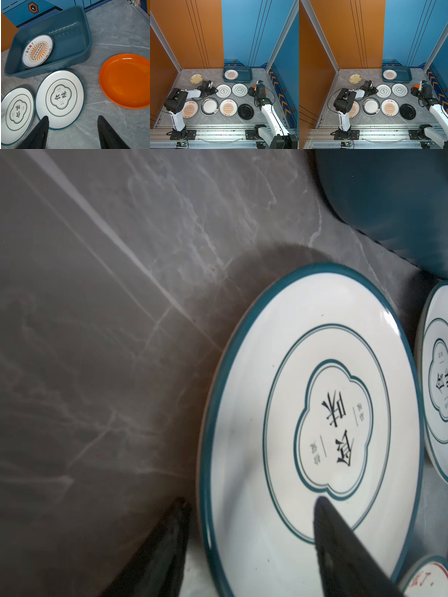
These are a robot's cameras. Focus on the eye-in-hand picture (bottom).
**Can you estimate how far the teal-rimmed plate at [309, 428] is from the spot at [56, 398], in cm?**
Looks like 11.3 centimeters.

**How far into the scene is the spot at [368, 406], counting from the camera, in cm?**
Approximately 16.5 centimeters.

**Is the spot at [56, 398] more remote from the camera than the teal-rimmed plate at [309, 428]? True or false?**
false

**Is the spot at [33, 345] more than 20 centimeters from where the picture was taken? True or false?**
false

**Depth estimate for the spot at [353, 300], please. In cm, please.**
Around 14.5 centimeters.

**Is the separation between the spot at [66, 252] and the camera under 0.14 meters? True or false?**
true

